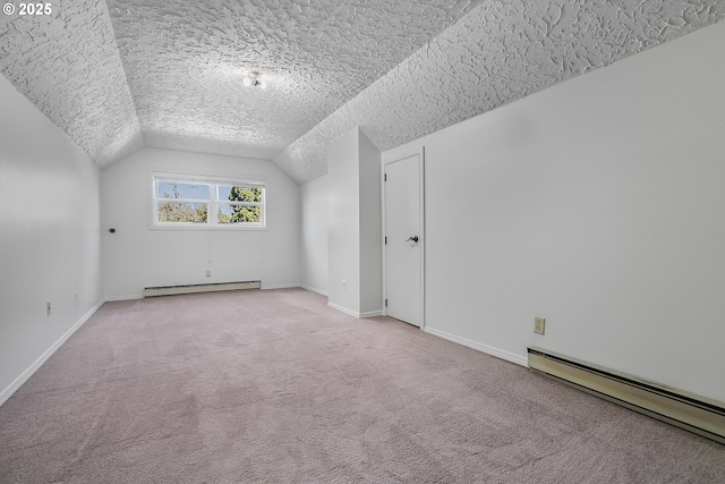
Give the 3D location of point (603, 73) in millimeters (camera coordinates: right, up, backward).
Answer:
(1448, 1015, -2004)

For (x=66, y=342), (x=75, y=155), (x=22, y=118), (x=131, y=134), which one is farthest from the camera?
(x=131, y=134)

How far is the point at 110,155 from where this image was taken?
4703 mm

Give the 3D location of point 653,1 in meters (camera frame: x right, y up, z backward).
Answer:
(1.40, 1.16, -1.61)

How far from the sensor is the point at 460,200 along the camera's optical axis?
3.00 metres

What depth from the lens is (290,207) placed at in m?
6.63

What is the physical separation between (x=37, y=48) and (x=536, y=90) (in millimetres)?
3182

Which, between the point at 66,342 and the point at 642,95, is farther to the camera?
the point at 66,342

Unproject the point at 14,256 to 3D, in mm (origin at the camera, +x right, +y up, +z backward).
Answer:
(-2261, -96, -2162)

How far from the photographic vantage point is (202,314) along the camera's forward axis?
4.20m

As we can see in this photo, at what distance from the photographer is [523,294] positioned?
248cm

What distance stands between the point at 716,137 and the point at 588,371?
55.1 inches

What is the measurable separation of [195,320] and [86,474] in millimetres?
2712

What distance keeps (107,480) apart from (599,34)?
3.16m

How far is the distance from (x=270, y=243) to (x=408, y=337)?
4023mm

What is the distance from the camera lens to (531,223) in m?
2.43

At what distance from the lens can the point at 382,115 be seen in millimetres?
3439

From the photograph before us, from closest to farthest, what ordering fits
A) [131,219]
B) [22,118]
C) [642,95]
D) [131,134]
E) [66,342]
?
[642,95], [22,118], [66,342], [131,134], [131,219]

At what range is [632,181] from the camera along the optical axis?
1900mm

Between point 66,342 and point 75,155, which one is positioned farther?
point 75,155

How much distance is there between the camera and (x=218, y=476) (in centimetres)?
133

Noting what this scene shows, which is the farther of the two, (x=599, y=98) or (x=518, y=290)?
(x=518, y=290)

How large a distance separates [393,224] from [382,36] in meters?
1.96
